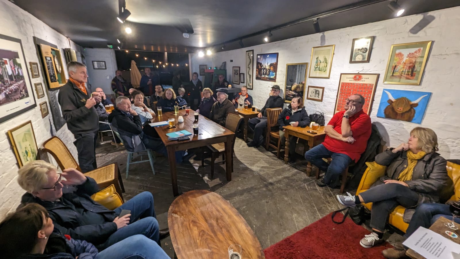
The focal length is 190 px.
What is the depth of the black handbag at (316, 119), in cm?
381.4
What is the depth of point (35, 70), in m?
2.410
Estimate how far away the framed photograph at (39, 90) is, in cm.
244.3
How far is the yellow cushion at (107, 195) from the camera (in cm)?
180.6
